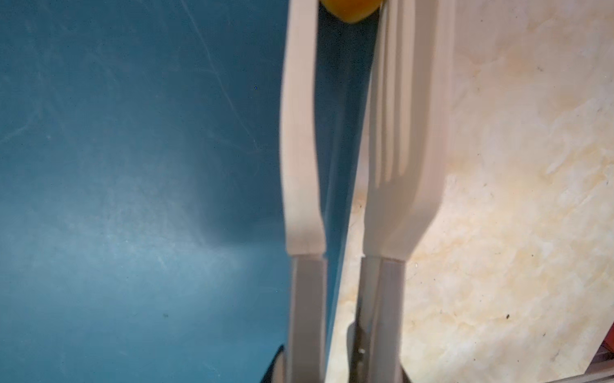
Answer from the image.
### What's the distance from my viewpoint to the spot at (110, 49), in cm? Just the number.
10.1

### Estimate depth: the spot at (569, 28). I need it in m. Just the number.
0.139

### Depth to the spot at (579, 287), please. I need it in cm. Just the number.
21.4

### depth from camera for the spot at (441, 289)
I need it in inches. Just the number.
7.0

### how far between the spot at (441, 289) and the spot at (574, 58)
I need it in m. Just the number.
0.149

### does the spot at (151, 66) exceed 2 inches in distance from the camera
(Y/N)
Y

